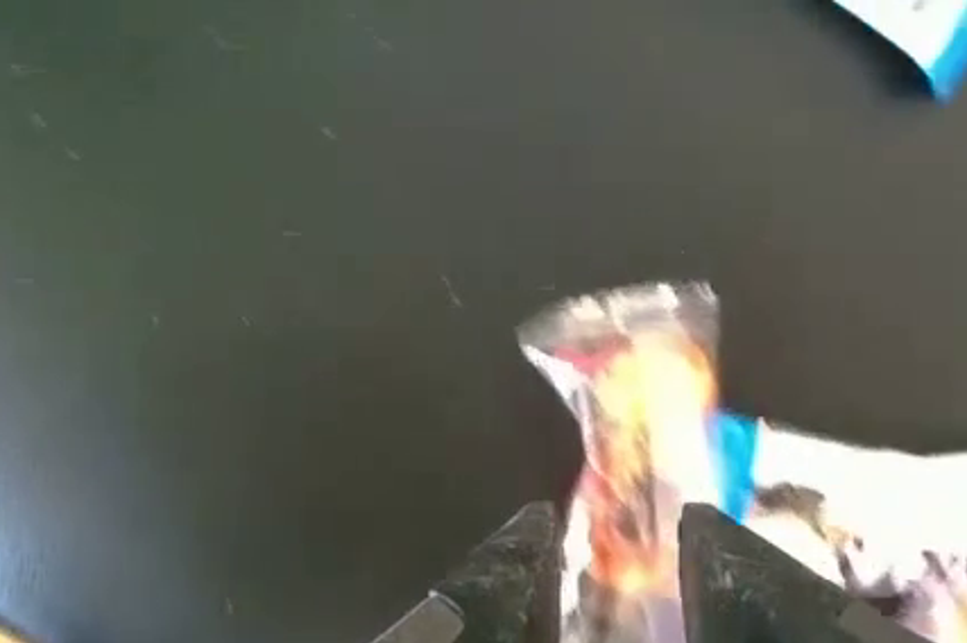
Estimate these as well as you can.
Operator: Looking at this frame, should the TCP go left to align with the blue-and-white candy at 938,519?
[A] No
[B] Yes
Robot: A
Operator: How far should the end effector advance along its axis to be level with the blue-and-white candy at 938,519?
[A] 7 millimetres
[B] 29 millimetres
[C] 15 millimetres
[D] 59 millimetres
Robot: B
